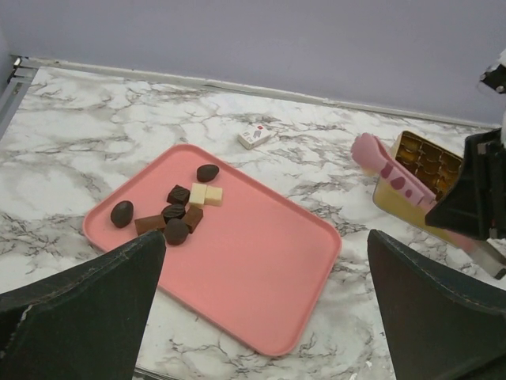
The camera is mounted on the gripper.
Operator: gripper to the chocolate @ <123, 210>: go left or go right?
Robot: left
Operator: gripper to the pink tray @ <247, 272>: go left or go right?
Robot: left
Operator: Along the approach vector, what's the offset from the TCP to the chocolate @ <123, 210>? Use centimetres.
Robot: 18.5 centimetres
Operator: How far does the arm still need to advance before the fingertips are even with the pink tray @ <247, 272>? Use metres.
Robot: 0.130 metres
